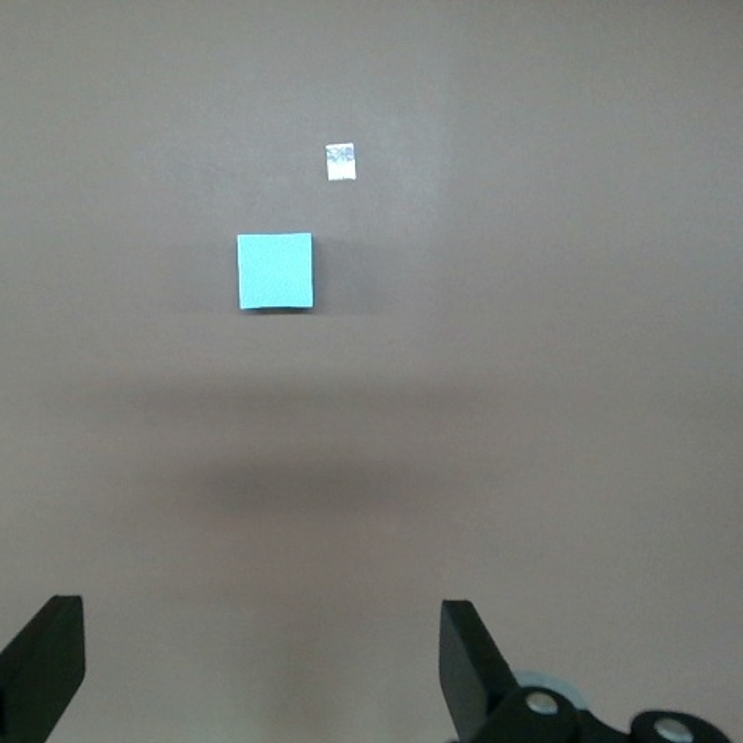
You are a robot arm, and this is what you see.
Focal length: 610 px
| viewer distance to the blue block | 0.502m |
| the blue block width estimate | 0.060m |
